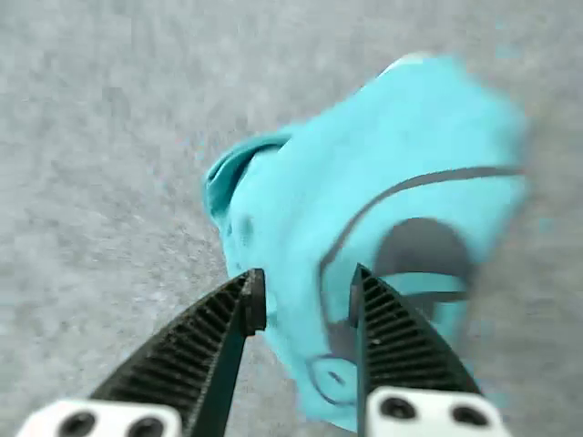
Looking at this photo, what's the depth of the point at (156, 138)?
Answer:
273 millimeters
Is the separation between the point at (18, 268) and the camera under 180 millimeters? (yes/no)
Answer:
no
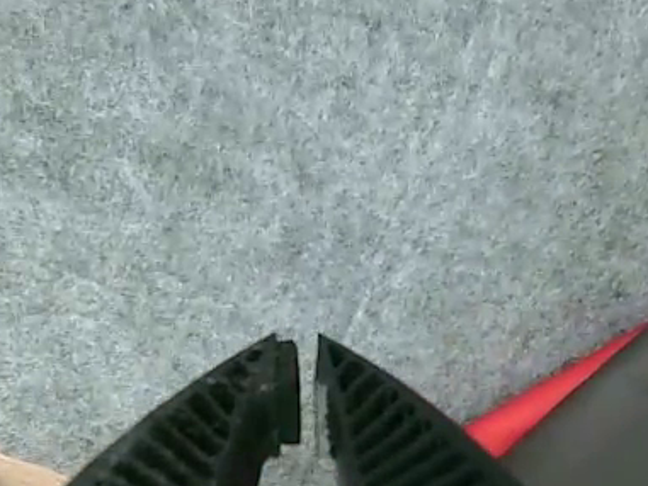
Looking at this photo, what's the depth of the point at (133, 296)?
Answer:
232 millimeters
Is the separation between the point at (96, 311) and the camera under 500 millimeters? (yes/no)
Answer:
yes
